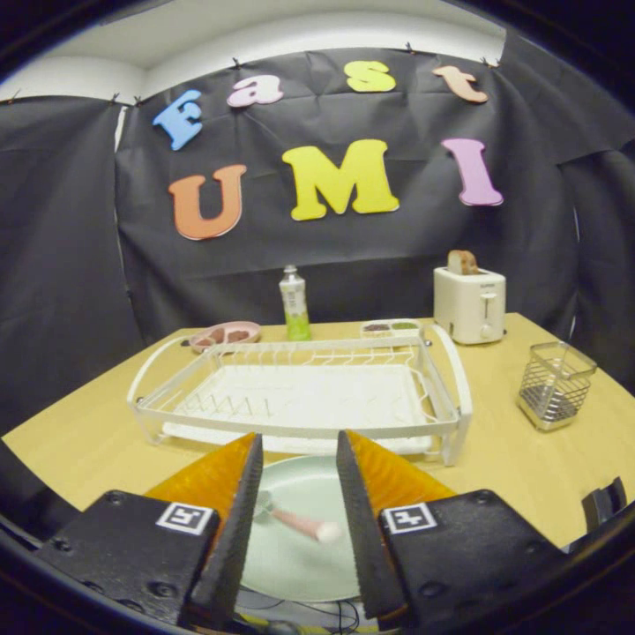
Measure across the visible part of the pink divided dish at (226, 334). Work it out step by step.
Physical size ≈ 21.1 cm
Edges: (188, 341), (260, 328)
Size in the image = √((260 - 188)² + (341 - 328)²) = 73 px
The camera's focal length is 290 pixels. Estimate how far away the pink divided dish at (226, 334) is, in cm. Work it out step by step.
Depth = focal length × physical size / size in the image = 290 × 21.1 / 73 = 83.8 cm
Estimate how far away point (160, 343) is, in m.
0.870
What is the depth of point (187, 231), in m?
0.915
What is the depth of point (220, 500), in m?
0.079
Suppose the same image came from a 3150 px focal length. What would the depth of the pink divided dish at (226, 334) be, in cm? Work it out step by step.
Depth = focal length × physical size / size in the image = 3150 × 21.1 / 73 = 910.5 cm
